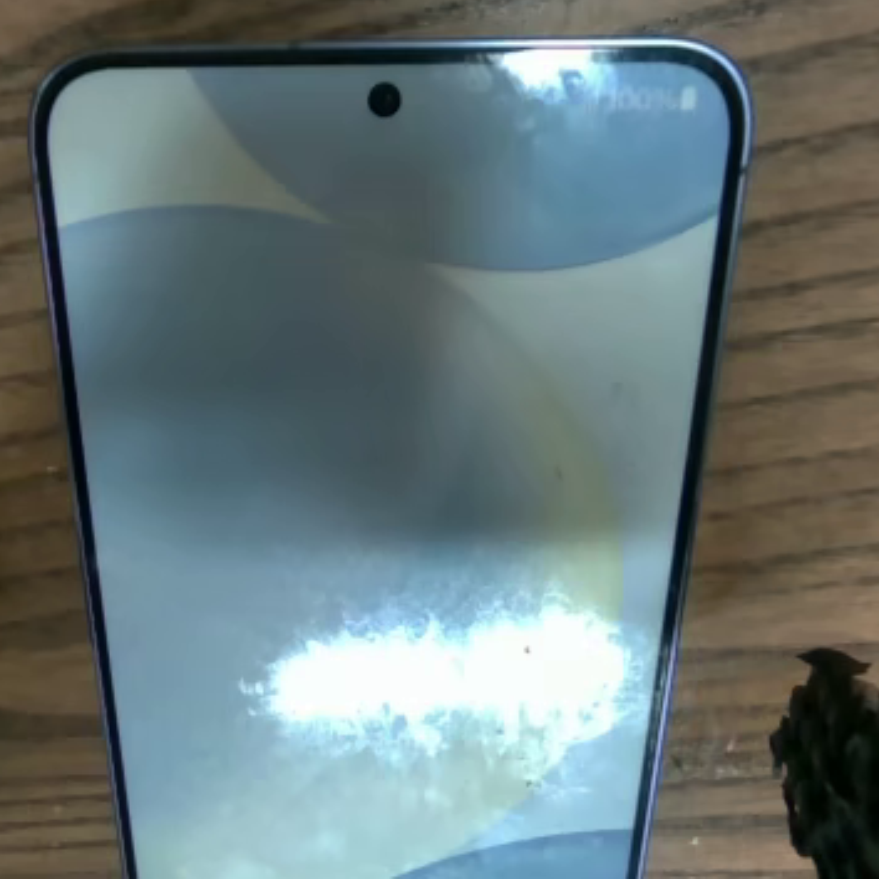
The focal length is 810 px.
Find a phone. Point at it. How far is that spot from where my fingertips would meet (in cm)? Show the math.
Where the fingertips would meet: pixel (339, 719), depth ≈ 9.5 cm
Phone: pixel (386, 237), depth ≈ 8.9 cm
Ahead = object depth − fingertip depth = 8.9 − 9.5 = -0.6 cm
Right of the fingertips ≈ 0.5 cm
Down from the fingertips ≈ -5.5 cm
Total distance = √(ahead² + right² + down²) = √((-0.6)² + 0.5² + (-5.5)²) = 5.6 cm
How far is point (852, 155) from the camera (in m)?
0.092
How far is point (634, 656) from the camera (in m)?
0.106
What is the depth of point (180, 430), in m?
0.096
